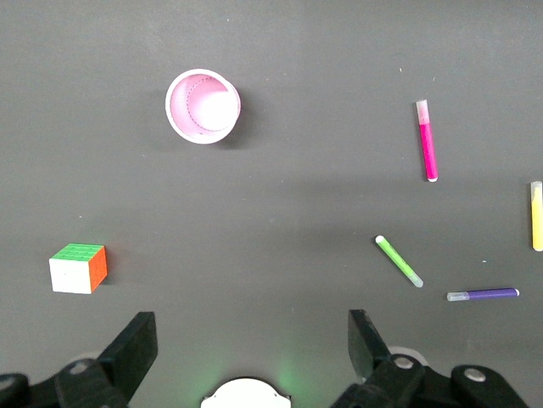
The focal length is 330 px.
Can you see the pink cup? yes
